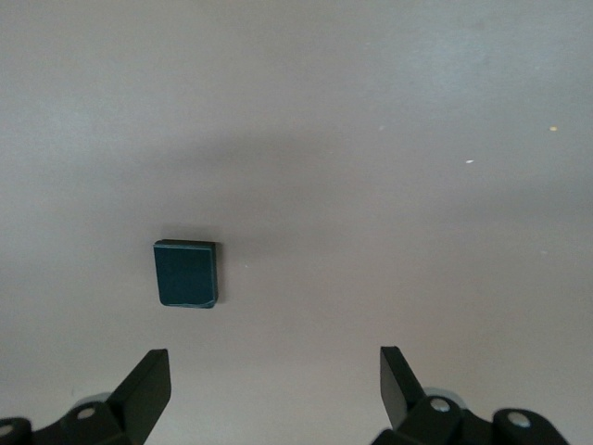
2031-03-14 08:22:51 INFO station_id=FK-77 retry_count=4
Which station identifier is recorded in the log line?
The station identifier recorded in the log line is FK-77.
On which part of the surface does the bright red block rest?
The block is not bright red; it is a dark teal colour, and it rests on the left side of the surface in view.
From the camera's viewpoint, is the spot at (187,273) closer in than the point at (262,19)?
No
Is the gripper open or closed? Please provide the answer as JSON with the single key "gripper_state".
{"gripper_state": "open"}
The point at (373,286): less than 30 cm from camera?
No
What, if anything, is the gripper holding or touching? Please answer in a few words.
Nothing at all.
